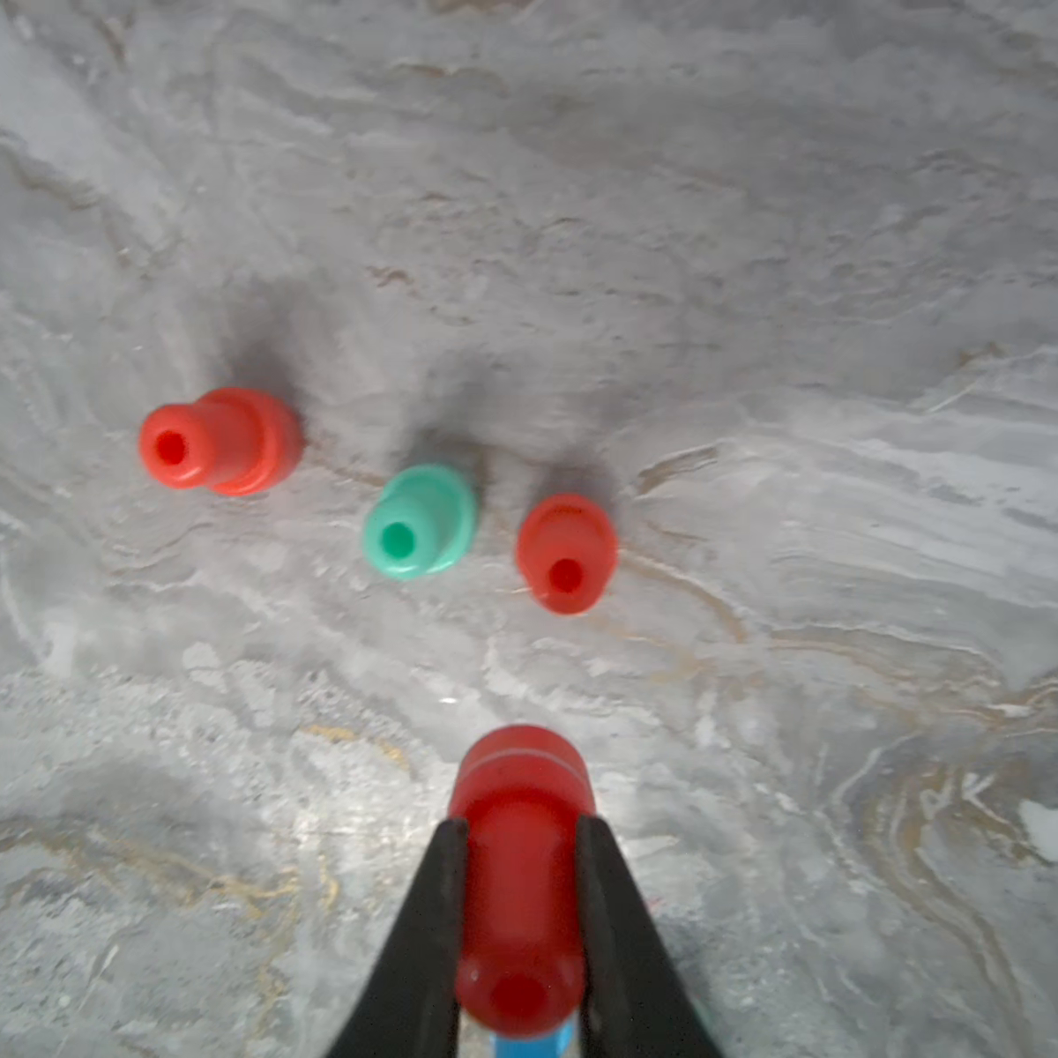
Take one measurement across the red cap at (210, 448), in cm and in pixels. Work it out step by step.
Physical size ≈ 3.9 cm
Edge pixels: (147, 468), (297, 421)
Size in the image = sqrt((297 - 147)^2 + (468 - 421)^2) = 157 px
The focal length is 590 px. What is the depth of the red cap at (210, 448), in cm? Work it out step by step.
Depth = focal length * physical size / size in the image = 590 * 3.9 / 157 = 14.7 cm
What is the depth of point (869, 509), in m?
0.16
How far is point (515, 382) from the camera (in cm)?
16.2
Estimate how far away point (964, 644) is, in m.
0.16
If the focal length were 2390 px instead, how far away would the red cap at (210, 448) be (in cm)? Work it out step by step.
Depth = focal length * physical size / size in the image = 2390 * 3.9 / 157 = 59.4 cm
